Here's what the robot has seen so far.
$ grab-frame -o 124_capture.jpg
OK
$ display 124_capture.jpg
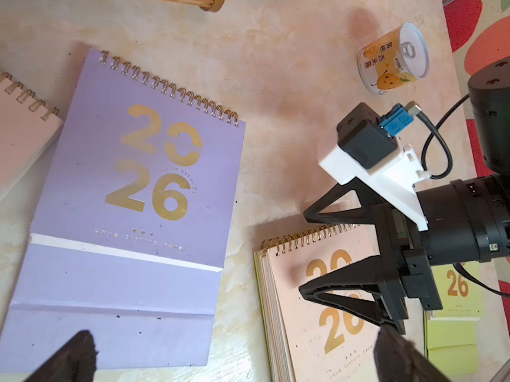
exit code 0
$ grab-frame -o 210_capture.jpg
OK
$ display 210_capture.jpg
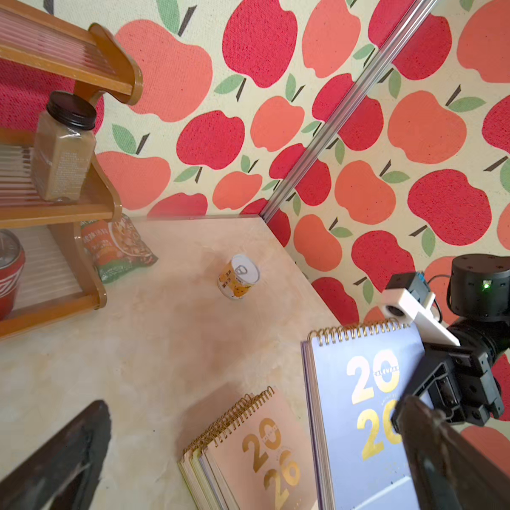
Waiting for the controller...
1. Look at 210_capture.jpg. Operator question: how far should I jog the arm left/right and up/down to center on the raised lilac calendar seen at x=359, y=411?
To point right at the raised lilac calendar seen at x=359, y=411, I need to shift 9.7 cm to the right and 14.5 cm down.
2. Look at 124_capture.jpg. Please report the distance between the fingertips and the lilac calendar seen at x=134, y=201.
The Euclidean distance from the gripper fingertips to the lilac calendar seen at x=134, y=201 is 15.5 cm.
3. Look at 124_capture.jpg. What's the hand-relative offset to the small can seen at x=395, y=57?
I can touch the small can seen at x=395, y=57 with my fingertips by moving 21.9 cm to the right, 4.5 cm up and 35.1 cm forward.
